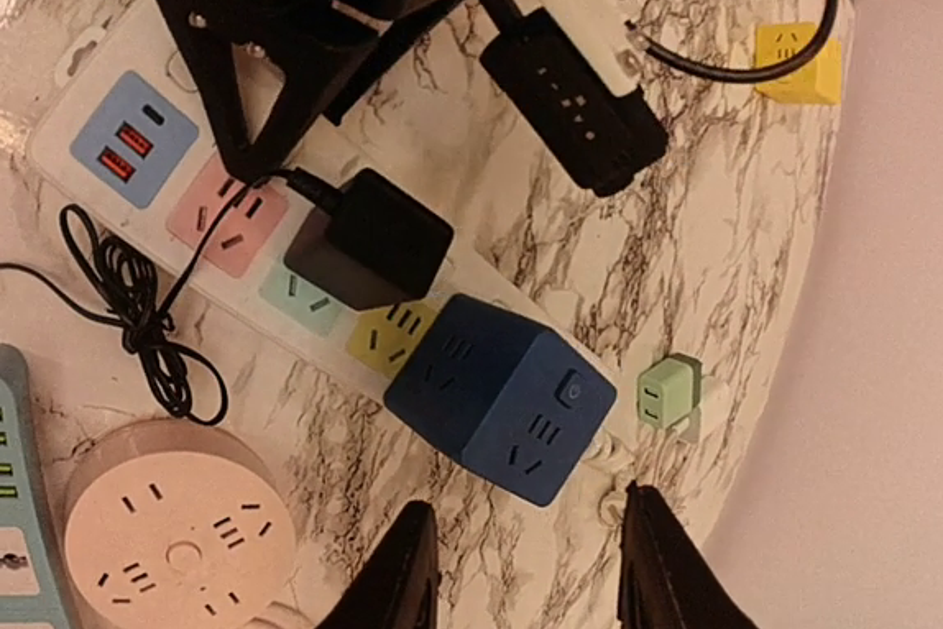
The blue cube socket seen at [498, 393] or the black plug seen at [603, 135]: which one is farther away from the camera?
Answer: That would be the blue cube socket.
